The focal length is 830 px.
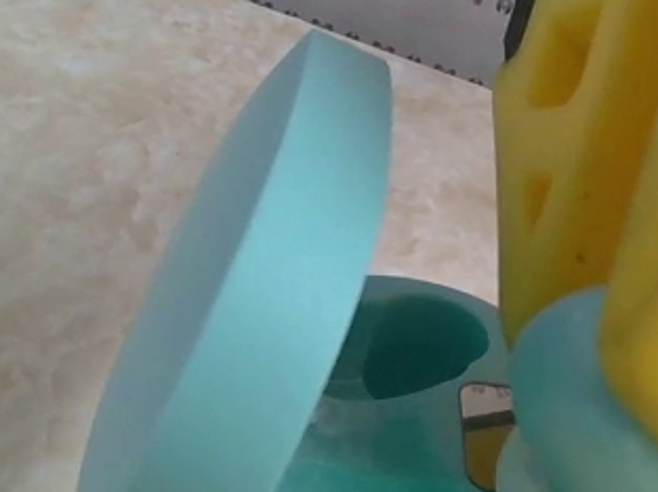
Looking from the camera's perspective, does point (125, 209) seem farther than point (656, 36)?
Yes

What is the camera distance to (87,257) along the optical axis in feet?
1.338

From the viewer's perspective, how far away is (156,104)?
52.8 centimetres

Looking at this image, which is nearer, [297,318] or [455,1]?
[297,318]

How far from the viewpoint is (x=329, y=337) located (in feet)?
0.161

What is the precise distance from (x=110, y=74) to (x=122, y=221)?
5.92 inches

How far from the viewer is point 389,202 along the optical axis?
504 millimetres

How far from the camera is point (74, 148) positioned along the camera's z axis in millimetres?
473

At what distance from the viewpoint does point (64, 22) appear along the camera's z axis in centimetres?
58.5

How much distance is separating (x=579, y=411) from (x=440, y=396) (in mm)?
31

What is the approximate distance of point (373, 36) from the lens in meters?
0.746

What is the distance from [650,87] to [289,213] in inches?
1.36

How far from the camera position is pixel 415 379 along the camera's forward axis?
0.102 meters

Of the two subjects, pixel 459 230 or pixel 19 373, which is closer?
pixel 19 373

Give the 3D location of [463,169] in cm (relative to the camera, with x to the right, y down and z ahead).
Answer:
(9.1, -5.2, 55.5)

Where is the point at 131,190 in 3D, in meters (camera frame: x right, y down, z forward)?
(-0.106, -0.030, 0.455)

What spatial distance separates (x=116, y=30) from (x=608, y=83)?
0.570 metres
